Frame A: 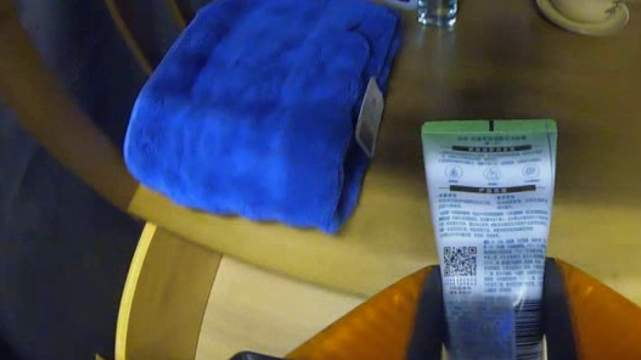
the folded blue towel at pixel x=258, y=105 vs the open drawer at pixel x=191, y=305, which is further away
open drawer
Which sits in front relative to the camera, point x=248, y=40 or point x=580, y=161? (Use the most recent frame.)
point x=580, y=161
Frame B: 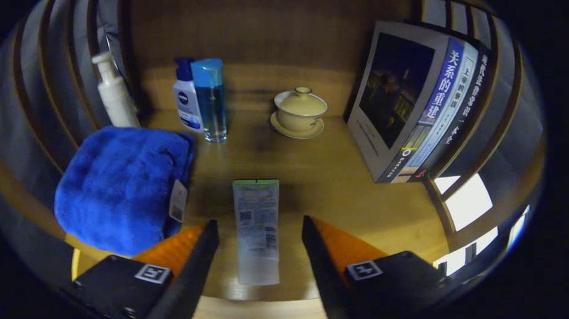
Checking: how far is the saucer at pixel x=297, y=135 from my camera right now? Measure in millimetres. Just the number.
320
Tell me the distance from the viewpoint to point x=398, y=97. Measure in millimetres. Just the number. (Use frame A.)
297
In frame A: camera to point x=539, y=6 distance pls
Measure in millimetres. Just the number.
293
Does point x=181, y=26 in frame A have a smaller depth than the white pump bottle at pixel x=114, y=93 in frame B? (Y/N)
N
